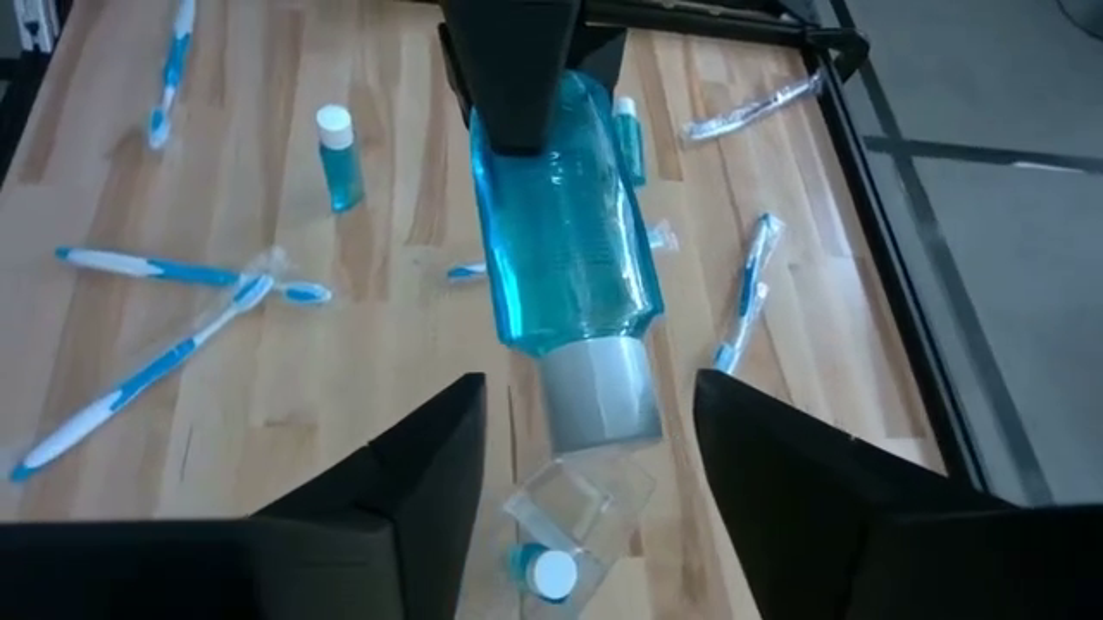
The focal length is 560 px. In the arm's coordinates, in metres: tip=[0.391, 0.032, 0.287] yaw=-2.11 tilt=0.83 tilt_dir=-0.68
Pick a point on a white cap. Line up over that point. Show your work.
White cap: pixel (335, 119)
Spot straight below the gripper: (602, 400)
Offset right in the picture: about -0.127 m
Offset up in the picture: about 0.250 m
Picture right, in the arm's axes = (cos(yaw), sin(yaw)) = (cos(-2.11), sin(-2.11)) = (-0.513, -0.858)
Picture up, in the arm's axes = (-sin(yaw), cos(yaw)) = (0.858, -0.513)
Move = offset right * picture right + offset up * picture up = -0.127 * (-0.513, -0.858) + 0.250 * (0.858, -0.513) = (0.280, -0.019) m
New position = tip + move = (0.391, 0.032) + (0.280, -0.019) = (0.671, 0.013) m
Distance to move = sqrt(0.280^2 + (-0.019)^2) = 0.281 m
Lined up before the move (within 0.02 m)? 0.281 >= 0.02, so no
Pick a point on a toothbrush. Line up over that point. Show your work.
Toothbrush: pixel (250, 293)
Spot straight below the gripper: (602, 400)
Offset right in the picture: about -0.182 m
Offset up in the picture: about 0.151 m
Picture right, in the arm's axes = (cos(yaw), sin(yaw)) = (cos(-2.11), sin(-2.11)) = (-0.513, -0.858)
Picture up, in the arm's axes = (-sin(yaw), cos(yaw)) = (0.858, -0.513)
Move = offset right * picture right + offset up * picture up = -0.182 * (-0.513, -0.858) + 0.151 * (0.858, -0.513) = (0.223, 0.079) m
New position = tip + move = (0.391, 0.032) + (0.223, 0.079) = (0.614, 0.111) m
Distance to move = sqrt(0.223^2 + 0.079^2) = 0.237 m
Lined up before the move (within 0.02 m)? 0.237 >= 0.02, so no
